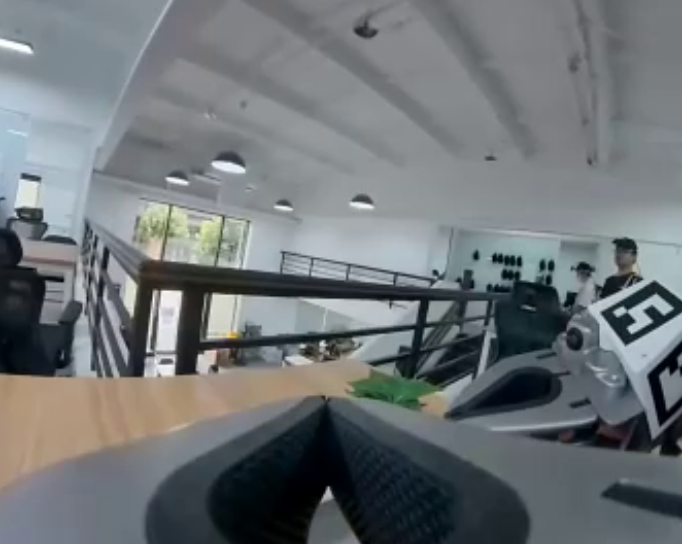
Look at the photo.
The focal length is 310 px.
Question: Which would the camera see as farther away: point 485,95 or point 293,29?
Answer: Point 485,95.

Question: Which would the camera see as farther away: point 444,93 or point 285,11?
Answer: Point 444,93.

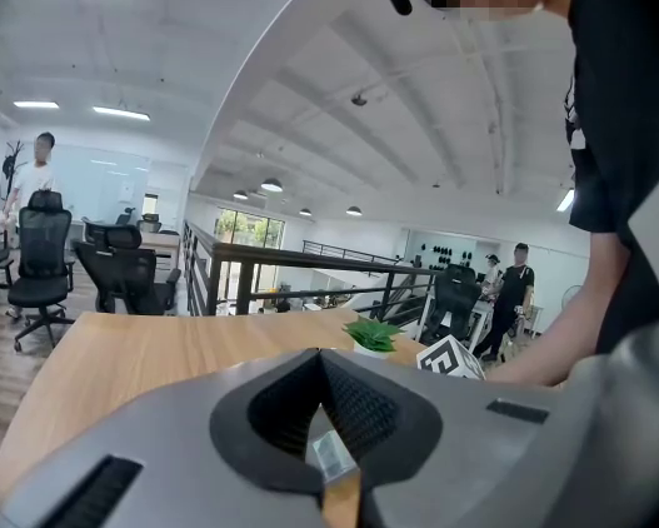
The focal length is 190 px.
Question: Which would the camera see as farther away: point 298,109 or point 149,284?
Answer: Point 298,109.

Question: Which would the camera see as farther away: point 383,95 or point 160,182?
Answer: Point 160,182.

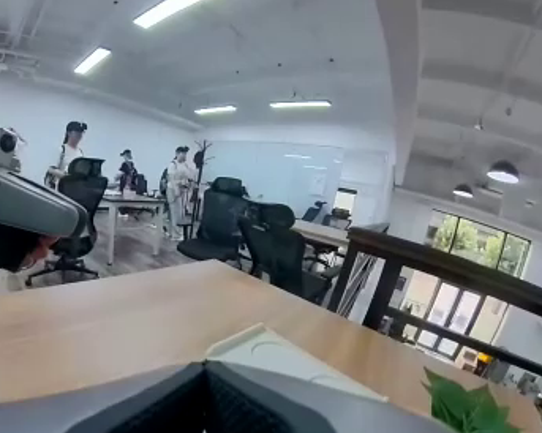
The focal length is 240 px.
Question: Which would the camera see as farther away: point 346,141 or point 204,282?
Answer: Point 346,141.

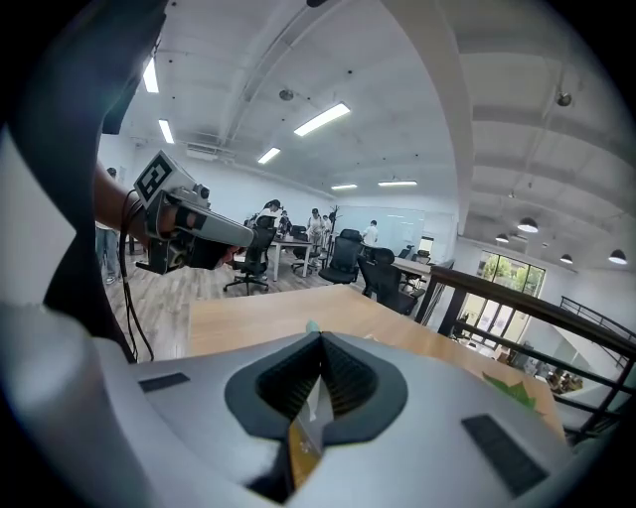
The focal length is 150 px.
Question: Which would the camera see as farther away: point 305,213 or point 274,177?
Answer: Point 305,213.

